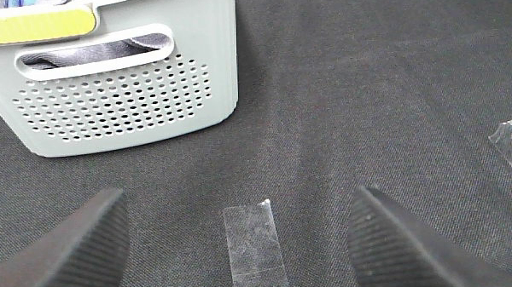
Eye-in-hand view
Q: What is the forward (approach-axis) distance from the jaw tips to the pale grey perforated plastic basket @ <136, 96>?
A: 256mm
Q: Along the approach axis only, how far from the fingertips to the yellow strip @ <26, 25>?
A: 186mm
Q: Give the straight-line distance between the black fabric table cover @ <375, 66> and the tool tip.
A: 422mm
Q: Right or left: which way to slide the gripper toward the pale grey perforated plastic basket @ <136, 96>?
A: Left
Q: For the gripper to line up with the yellow strip @ <26, 25>, what vertical move in the gripper's own frame is needed?
A: 23mm up
